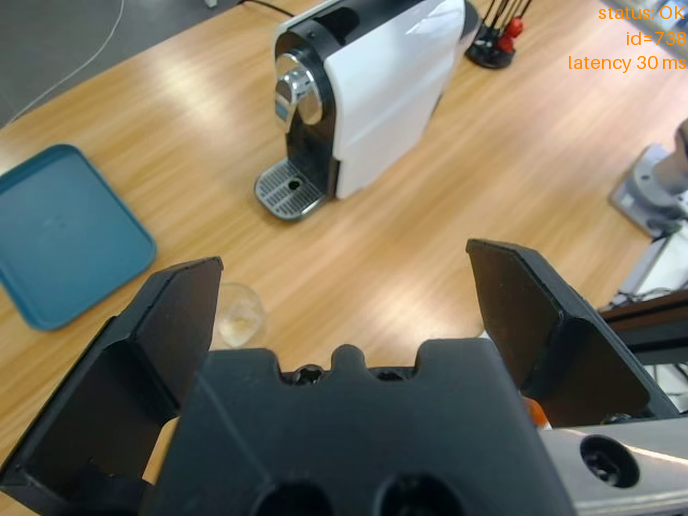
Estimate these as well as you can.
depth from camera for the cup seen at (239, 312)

Estimated at 40.9 cm.

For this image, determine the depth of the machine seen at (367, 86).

It's roughly 30.6 cm from the lens.

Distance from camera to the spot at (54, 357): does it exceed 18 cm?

yes

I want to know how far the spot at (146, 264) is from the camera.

Its depth is about 40.3 cm.

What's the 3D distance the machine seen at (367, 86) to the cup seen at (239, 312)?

I'd say 29.6 cm.

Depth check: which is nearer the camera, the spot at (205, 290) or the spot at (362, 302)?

The spot at (205, 290), by the look of it.

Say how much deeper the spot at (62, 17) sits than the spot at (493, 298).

By about 138.5 cm.

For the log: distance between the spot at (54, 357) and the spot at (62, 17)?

Somewhere around 209.3 cm.

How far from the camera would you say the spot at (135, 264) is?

Around 40.8 cm.

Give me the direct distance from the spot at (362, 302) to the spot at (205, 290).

Estimated: 33.0 cm.

